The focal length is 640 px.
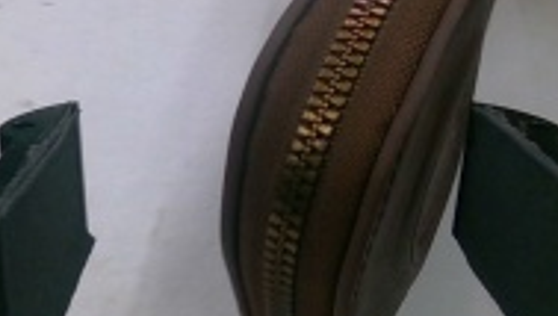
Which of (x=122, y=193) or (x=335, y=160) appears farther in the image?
(x=122, y=193)

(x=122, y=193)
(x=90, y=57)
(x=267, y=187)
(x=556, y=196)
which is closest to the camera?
(x=556, y=196)

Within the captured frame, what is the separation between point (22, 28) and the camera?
22.0 cm

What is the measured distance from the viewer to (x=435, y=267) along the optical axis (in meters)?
0.18

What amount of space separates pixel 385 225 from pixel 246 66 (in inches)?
4.91

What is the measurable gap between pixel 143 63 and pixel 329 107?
0.414 ft

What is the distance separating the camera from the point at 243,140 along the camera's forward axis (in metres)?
0.10

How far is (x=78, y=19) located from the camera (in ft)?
0.75

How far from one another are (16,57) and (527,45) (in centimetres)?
19.0

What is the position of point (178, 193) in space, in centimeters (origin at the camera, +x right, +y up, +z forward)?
(-2.9, -1.0, 18.2)

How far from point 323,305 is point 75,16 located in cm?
16.2

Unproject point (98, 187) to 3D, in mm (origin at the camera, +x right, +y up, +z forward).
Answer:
(-51, -8, 178)

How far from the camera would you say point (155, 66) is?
21.6 centimetres

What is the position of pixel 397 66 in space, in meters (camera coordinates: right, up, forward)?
(0.018, 0.014, 0.102)

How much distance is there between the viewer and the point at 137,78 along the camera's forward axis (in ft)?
0.69

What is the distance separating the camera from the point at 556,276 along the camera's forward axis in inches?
3.41

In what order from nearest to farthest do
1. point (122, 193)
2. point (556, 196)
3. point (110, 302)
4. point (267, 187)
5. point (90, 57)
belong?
point (556, 196)
point (267, 187)
point (110, 302)
point (122, 193)
point (90, 57)

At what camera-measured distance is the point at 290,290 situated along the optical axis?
113 millimetres

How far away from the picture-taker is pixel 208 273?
16.6cm

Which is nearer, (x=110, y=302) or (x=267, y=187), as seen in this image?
(x=267, y=187)

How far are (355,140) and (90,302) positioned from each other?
87mm

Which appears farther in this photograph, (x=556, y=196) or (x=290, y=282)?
(x=290, y=282)

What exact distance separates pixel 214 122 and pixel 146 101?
0.92 inches
